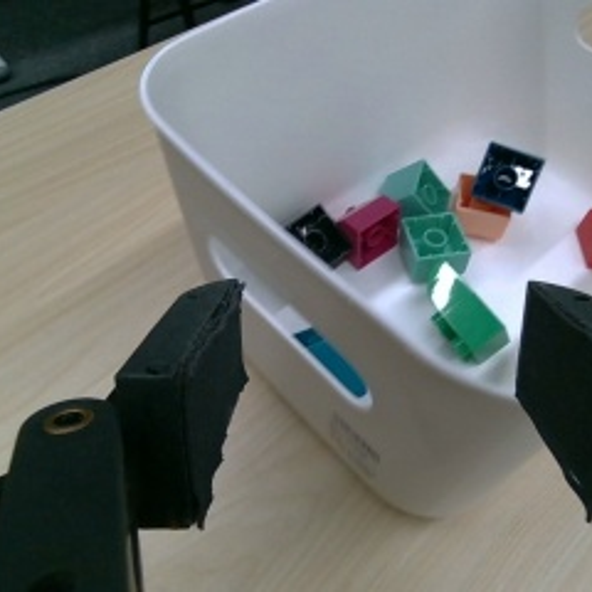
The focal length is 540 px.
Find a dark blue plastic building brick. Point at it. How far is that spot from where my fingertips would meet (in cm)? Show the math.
Where the fingertips would meet: pixel (383, 332), depth ≈ 11.4 cm
Dark blue plastic building brick: pixel (509, 168), depth ≈ 29.7 cm
Ahead = object depth - fingertip depth = 29.7 - 11.4 = 18.3 cm
Right of the fingertips ≈ 8.6 cm
Down from the fingertips ≈ -7.8 cm
Distance = sqrt(ahead^2 + right^2 + down^2) = sqrt(18.3^2 + 8.6^2 + (-7.8)^2) = 21.7 cm
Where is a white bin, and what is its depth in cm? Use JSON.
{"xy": [309, 92], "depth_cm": 25.5}
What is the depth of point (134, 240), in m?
0.326
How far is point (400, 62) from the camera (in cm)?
28.9
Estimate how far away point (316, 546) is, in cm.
23.3
